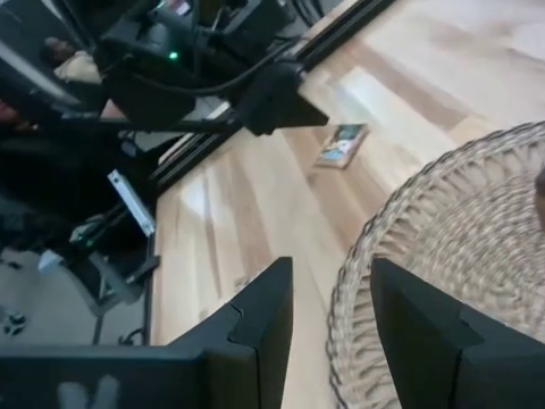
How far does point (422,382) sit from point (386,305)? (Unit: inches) About 0.8 in, straight-line.
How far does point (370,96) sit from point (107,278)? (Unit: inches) About 46.2 in, straight-line.
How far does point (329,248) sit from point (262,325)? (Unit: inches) About 14.7 in, straight-line.
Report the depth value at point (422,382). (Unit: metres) 0.070 m or so.
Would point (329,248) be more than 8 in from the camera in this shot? yes
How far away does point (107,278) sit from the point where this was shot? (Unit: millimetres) It's 1355 mm away.
